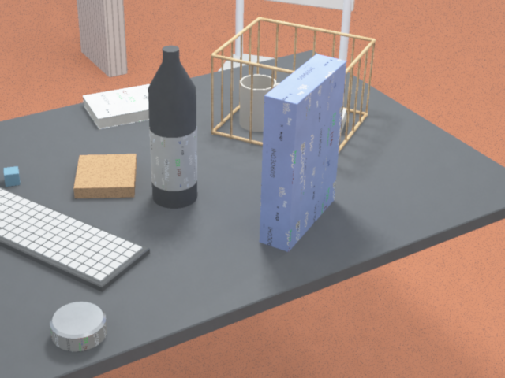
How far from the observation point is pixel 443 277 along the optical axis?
9.092 feet

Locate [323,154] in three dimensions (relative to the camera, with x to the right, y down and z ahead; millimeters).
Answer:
(128, -62, 1552)

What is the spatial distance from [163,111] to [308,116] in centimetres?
27.2

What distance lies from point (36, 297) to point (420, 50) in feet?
10.834

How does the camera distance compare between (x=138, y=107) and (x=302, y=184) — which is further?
(x=138, y=107)

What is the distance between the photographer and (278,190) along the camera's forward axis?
147.8 centimetres

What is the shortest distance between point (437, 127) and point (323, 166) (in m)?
0.488

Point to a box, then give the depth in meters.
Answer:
(106, 176), 1.689 meters

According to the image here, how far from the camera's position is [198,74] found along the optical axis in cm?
404.2

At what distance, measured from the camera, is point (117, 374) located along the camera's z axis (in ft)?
7.770

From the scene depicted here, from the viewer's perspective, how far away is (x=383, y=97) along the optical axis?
2077 millimetres

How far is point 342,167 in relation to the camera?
70.50 inches

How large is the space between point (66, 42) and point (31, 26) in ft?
0.981

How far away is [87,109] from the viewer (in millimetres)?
1981

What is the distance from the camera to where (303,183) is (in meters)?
1.504

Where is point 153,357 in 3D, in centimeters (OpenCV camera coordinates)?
(-28.0, 47.9, 242.7)

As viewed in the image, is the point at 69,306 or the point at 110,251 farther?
the point at 110,251

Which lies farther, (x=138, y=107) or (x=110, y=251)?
(x=138, y=107)
